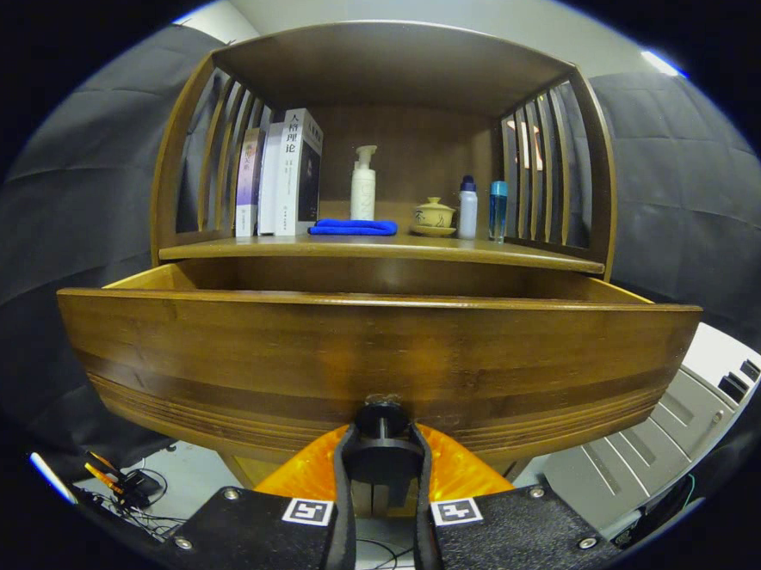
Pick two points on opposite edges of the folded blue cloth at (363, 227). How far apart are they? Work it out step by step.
Real span ~ 13.8 cm
Edge pixels: (312, 226), (397, 228)
Span in pixels = sqrt((397 - 312)**2 + (228 - 226)**2) = 85 px
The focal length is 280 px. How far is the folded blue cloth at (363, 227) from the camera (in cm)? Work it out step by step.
Depth = focal length * real span / span in pixels = 280 * 13.8 / 85 = 45.5 cm
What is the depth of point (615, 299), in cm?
21.5
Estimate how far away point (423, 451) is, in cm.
10.5
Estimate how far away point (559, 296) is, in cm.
32.4
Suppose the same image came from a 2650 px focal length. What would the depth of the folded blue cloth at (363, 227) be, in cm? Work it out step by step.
Depth = focal length * real span / span in pixels = 2650 * 13.8 / 85 = 430.2 cm
